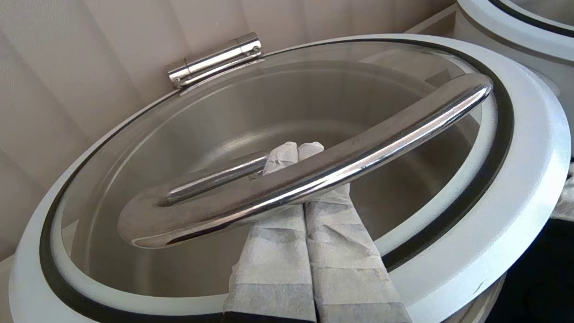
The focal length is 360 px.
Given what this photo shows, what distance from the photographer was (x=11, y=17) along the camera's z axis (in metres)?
0.333

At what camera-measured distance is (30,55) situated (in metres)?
0.356

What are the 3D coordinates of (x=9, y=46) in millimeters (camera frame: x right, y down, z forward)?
(-271, -112, 343)

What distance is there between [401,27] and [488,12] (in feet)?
0.814

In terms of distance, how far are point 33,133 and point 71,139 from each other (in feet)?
0.127

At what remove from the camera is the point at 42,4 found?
1.114ft

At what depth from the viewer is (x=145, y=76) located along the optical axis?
42.3 centimetres

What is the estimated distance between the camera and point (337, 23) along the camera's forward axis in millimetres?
521

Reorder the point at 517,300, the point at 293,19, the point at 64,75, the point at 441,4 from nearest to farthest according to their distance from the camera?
the point at 517,300 < the point at 64,75 < the point at 293,19 < the point at 441,4

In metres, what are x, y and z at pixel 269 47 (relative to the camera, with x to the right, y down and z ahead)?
(-0.024, -0.149, 0.484)

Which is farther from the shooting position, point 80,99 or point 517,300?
point 80,99

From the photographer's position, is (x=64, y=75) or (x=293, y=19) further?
(x=293, y=19)

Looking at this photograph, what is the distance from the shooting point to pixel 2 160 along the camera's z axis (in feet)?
1.283

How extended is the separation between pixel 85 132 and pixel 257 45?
8.98 inches

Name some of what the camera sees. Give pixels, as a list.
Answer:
- looped steel handle (357, 149)

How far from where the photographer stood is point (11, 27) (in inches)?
13.23

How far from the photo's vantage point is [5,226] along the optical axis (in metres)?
0.431

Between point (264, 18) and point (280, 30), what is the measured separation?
29mm
